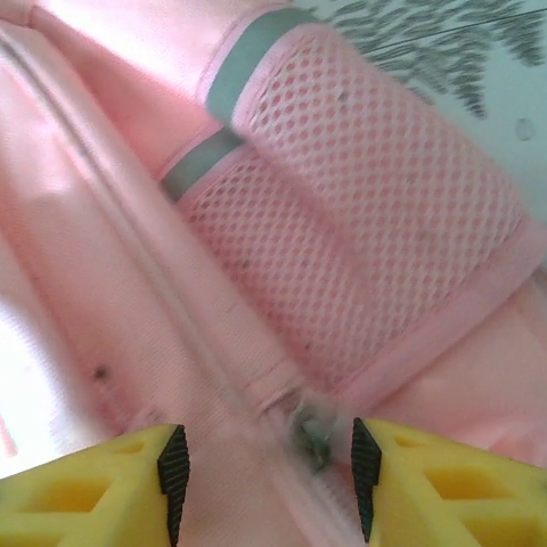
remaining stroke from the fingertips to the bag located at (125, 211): 4 centimeters
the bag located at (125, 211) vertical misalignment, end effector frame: 4 centimeters up
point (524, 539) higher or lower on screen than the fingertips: lower
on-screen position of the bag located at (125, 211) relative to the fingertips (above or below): above
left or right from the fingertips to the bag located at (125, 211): left
